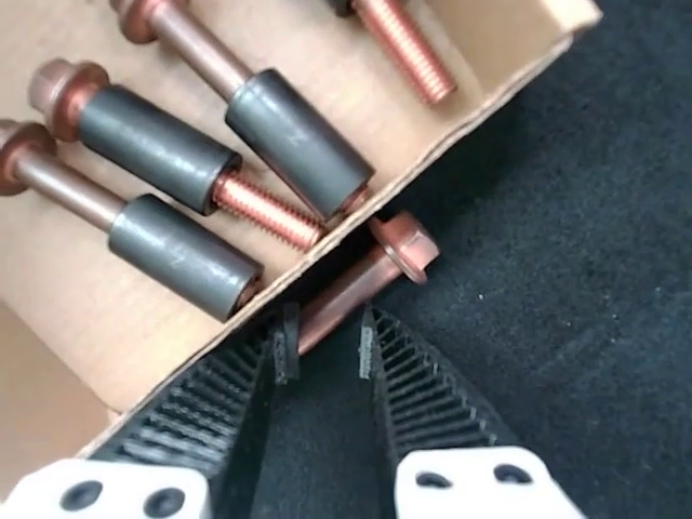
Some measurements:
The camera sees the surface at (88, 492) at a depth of 7.7cm.
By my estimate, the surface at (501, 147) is 9.6cm from the camera.
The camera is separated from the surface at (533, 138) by 9.5cm.
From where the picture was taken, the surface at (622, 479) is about 10.6cm away.
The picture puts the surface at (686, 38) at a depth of 8.9cm.
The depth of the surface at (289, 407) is 11.3cm.
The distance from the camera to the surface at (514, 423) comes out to 10.6cm.
